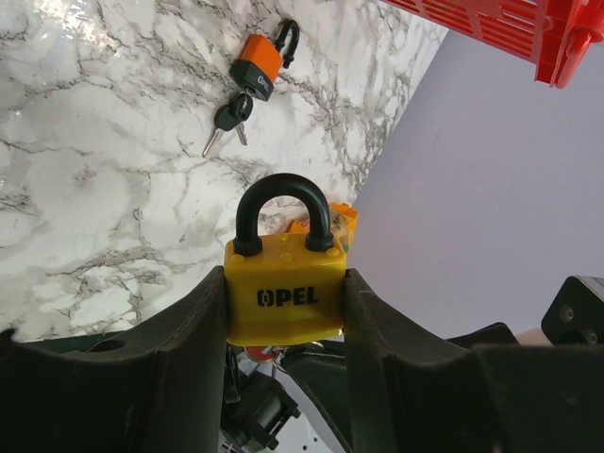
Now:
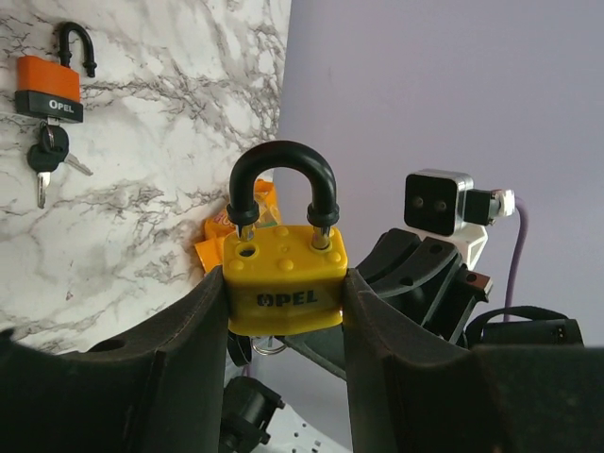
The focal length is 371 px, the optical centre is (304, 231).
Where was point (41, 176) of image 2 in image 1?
[217, 131]
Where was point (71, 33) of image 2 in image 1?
[290, 29]
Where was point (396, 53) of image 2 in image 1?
[508, 142]
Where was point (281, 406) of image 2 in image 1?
[296, 415]
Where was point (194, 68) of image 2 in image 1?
[346, 89]
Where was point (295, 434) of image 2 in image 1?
[304, 447]
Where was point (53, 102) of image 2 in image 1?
[261, 77]
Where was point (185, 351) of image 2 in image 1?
on the gripper
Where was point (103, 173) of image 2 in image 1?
[252, 147]
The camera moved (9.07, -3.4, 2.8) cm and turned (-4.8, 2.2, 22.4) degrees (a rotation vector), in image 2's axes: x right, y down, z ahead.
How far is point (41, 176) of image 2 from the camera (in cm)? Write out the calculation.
Match in image 1: (217, 131)
Lens distortion: small
Without the rotation = (217, 131) rotated by (4.8, -2.2, -22.4) degrees = (161, 142)
Disparity in x = 161 − 41 = 120 px
Pixels from centre = 161 − 304 = -143 px
Depth = (focal length × move right − pixels from centre × move ahead) ÷ disparity = (371 × 9.07 − (-143) × 2.8) ÷ 120 = (3364.97 − (-400.4)) ÷ 120 = 3765.37 ÷ 120 = 31.4 cm
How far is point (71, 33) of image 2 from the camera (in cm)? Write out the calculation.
Match in image 1: (290, 29)
Lens distortion: small
Without the rotation = (290, 29) rotated by (4.8, -2.2, -22.4) degrees = (188, 11)
Disparity in x = 188 − 71 = 117 px
Pixels from centre = 188 − 304 = -116 px
Depth = (focal length × move right − pixels from centre × move ahead) ÷ disparity = (371 × 9.07 − (-116) × 2.8) ÷ 117 = (3364.97 − (-324.8)) ÷ 117 = 3689.77 ÷ 117 = 31.5 cm
